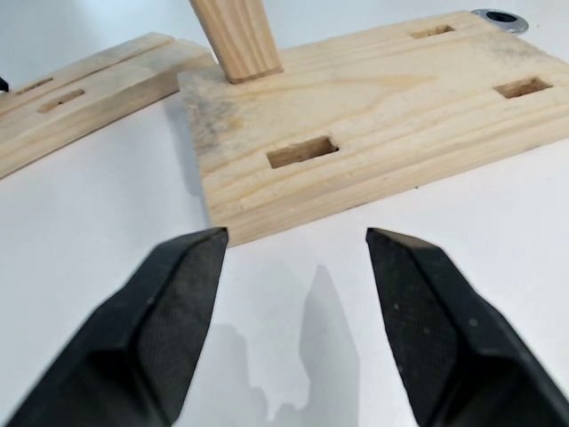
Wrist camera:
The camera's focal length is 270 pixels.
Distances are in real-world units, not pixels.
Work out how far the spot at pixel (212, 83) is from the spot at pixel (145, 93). 6.3 centimetres
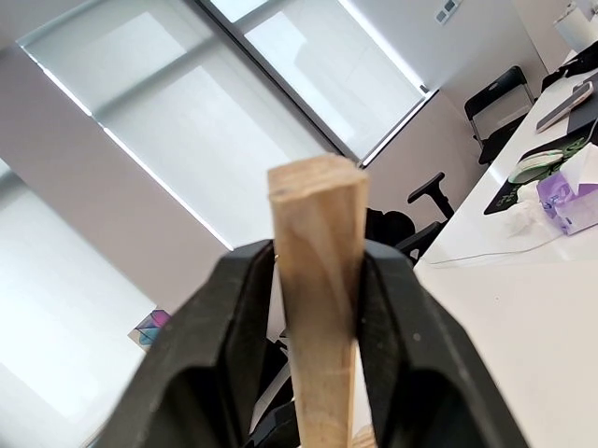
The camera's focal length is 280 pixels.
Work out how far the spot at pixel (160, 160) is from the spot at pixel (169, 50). 77.9 centimetres
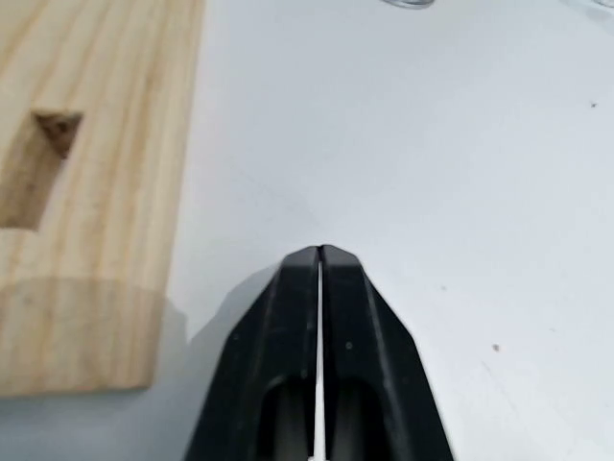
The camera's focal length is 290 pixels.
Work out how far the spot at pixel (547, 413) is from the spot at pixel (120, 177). 15.4 centimetres
